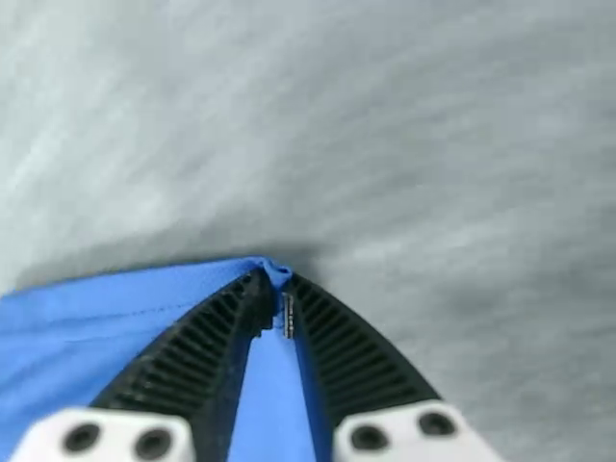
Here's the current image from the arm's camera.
Taking depth into account, the point at (x=188, y=23) and the point at (x=413, y=418) are 4 inches apart.
Taking depth into account, the point at (x=338, y=276) and the point at (x=265, y=293) are 1 inch apart.
Taking depth into account, the point at (x=463, y=226) and the point at (x=535, y=449) are 4 inches apart.
